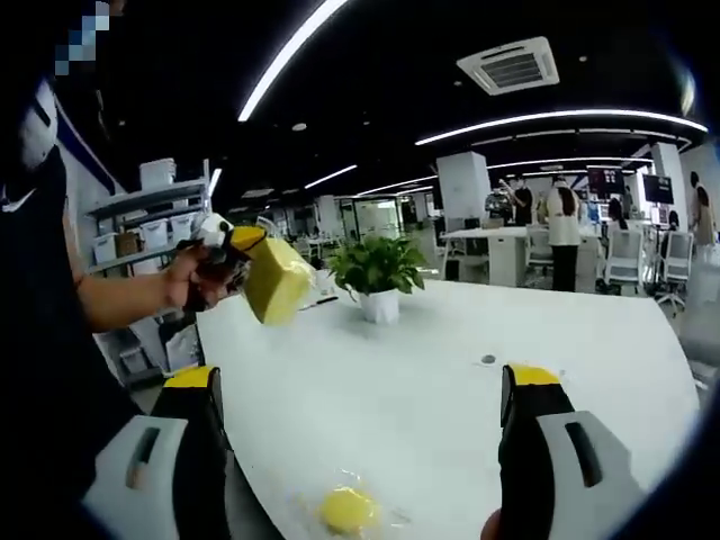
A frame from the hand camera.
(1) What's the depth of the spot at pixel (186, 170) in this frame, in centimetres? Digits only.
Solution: 306.7
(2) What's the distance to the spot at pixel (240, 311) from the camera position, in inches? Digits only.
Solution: 49.1
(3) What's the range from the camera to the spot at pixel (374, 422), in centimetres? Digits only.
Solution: 40.1
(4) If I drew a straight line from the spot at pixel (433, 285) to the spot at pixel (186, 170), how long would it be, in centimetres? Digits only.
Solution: 430.3
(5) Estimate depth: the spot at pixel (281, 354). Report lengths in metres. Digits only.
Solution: 0.721
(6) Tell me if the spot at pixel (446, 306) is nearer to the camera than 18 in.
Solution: No
